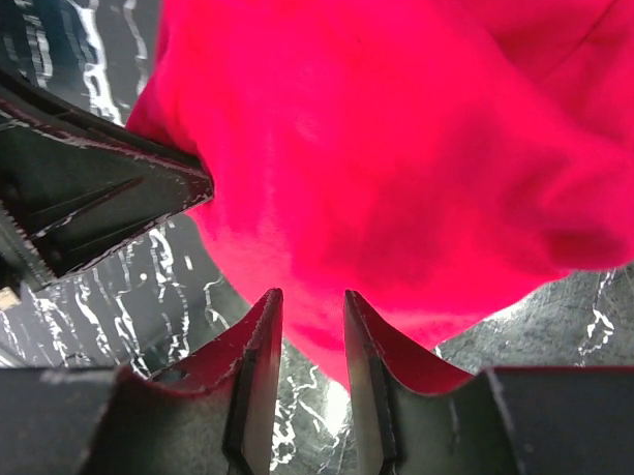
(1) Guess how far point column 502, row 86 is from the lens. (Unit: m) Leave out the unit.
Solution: 0.123
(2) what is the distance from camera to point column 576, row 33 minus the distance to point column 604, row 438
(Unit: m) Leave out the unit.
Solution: 0.086
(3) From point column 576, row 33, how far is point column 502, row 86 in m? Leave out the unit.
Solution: 0.023
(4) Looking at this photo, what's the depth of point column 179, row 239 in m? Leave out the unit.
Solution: 0.267
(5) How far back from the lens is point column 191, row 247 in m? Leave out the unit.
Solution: 0.263
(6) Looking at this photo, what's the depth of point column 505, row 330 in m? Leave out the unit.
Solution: 0.178
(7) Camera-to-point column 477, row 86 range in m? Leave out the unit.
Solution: 0.127
